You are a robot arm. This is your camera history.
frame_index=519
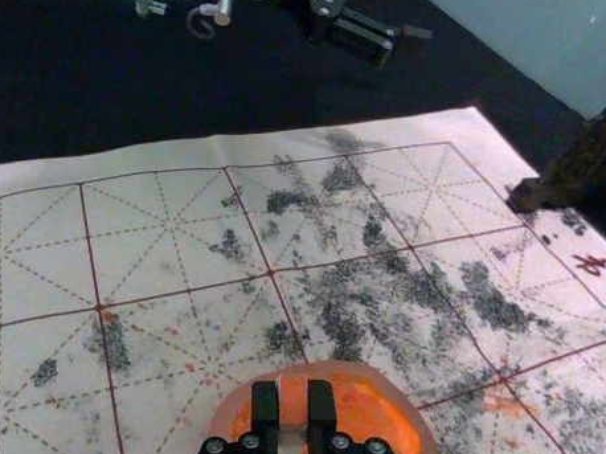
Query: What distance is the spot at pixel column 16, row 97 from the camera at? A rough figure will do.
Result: The spot at pixel column 16, row 97 sits about 15 inches away.
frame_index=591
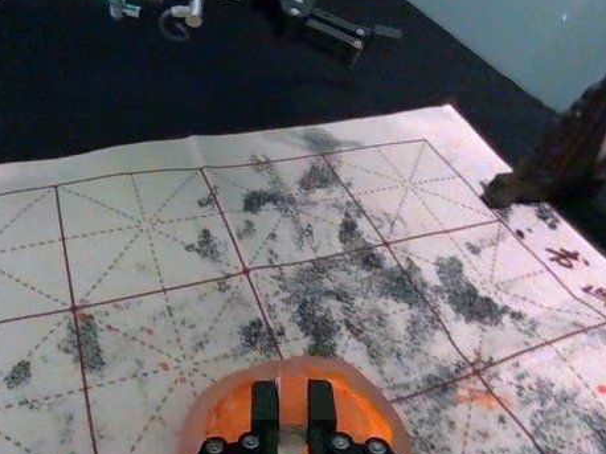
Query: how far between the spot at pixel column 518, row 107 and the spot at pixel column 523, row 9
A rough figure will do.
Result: Roughly 4 inches in a straight line.
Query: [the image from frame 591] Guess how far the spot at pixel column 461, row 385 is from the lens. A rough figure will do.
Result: Approximately 11 inches.
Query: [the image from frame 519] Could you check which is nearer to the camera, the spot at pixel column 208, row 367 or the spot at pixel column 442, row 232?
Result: It's the spot at pixel column 208, row 367.
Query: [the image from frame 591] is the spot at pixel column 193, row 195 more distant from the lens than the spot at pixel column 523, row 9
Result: nope
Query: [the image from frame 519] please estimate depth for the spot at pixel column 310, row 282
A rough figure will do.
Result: I'd say 12 inches.
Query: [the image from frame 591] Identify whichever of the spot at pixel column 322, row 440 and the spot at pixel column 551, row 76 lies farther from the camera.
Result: The more distant is the spot at pixel column 551, row 76.
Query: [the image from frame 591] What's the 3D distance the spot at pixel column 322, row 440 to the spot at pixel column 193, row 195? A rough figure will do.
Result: About 9 inches.
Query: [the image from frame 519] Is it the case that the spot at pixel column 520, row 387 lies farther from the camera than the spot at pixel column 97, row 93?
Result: nope
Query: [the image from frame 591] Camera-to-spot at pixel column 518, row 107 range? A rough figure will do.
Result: I'd say 20 inches.
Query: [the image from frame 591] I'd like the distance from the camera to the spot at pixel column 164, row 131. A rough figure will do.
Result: I'd estimate 16 inches.
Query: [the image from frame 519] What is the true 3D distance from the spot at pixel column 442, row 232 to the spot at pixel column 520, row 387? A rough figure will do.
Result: I'd say 5 inches.
